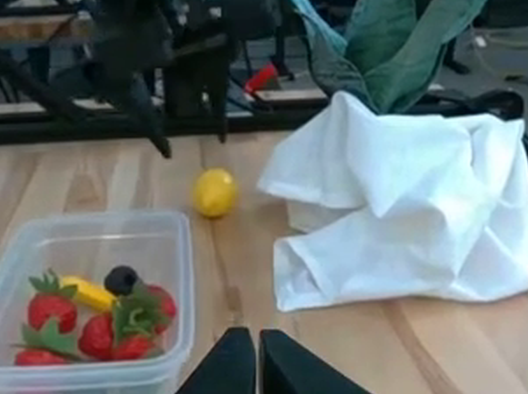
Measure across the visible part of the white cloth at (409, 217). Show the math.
True size ~ 12.5 cm
Edges: (404, 116), (414, 294)
Size in pixels = sqrt((414 - 404)**2 + (294 - 116)**2) = 178 px
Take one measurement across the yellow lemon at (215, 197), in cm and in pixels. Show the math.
True size ~ 4.2 cm
Edges: (215, 168), (215, 216)
Size in pixels = 216 - 168 = 48 px
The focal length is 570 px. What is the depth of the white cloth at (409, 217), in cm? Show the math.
Distance = focal length * true size / size in pixels = 570 * 12.5 / 178 = 40.0 cm
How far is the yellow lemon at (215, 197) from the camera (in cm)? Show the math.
Distance = focal length * true size / size in pixels = 570 * 4.2 / 48 = 49.9 cm
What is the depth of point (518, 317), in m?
0.378
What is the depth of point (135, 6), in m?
0.390
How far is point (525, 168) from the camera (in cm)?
41.4
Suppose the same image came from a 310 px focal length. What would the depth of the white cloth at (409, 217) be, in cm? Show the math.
Distance = focal length * true size / size in pixels = 310 * 12.5 / 178 = 21.8 cm
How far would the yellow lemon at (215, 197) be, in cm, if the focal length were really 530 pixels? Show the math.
Distance = focal length * true size / size in pixels = 530 * 4.2 / 48 = 46.4 cm
